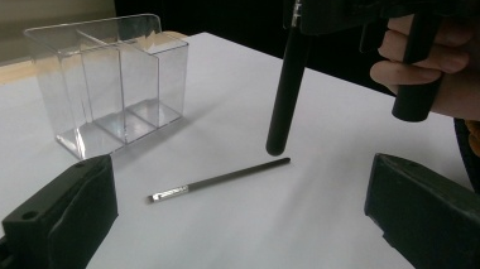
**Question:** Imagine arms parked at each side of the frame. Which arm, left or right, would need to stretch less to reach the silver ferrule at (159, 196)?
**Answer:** left

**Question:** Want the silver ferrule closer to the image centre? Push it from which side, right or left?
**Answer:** left

